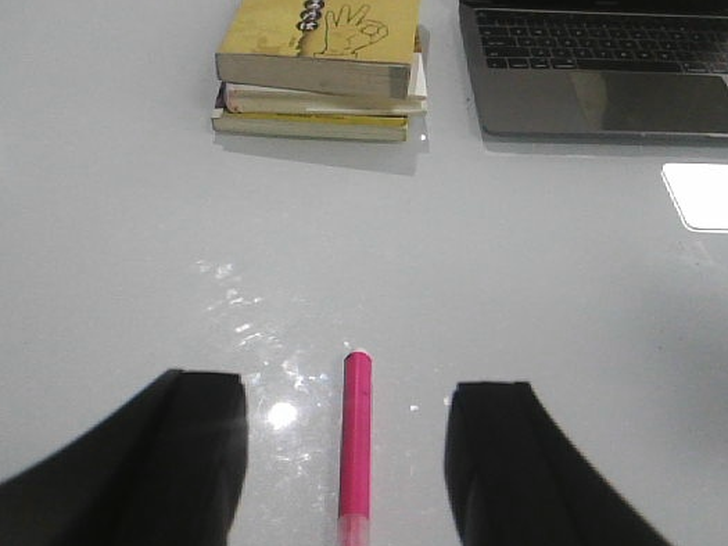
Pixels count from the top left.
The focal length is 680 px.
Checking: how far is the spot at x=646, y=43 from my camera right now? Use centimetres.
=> Depth: 64.0 centimetres.
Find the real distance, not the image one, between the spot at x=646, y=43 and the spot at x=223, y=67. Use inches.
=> About 15.6 inches, straight-line.
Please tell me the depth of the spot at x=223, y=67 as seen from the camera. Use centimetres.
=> Maybe 50.9 centimetres.
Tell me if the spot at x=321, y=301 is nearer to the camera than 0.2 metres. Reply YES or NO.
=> NO.
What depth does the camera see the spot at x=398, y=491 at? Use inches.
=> 13.7 inches from the camera.
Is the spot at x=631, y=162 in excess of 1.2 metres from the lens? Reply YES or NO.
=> NO.
